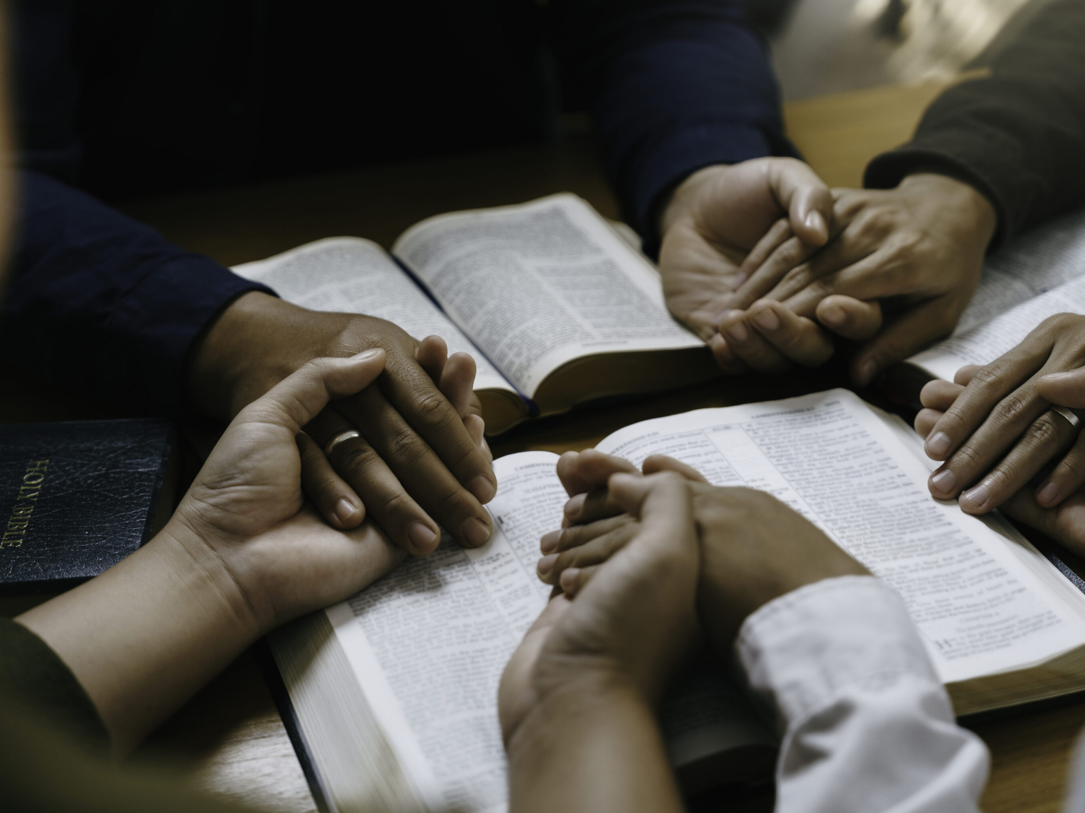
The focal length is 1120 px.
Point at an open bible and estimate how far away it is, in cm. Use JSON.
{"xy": [482, 602], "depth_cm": 52.1}
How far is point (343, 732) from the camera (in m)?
0.469
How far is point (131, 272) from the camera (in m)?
0.674
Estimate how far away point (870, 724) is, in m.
0.406
